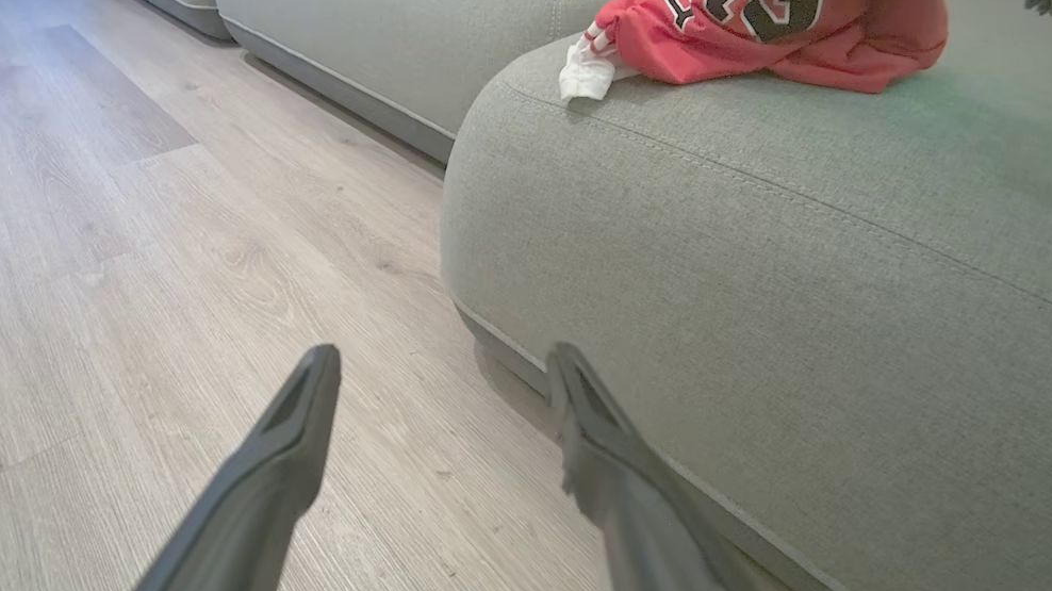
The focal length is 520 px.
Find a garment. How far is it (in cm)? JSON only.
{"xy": [817, 11], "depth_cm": 31.0}
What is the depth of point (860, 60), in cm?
32.0
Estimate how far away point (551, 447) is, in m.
0.55
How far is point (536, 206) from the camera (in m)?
0.40
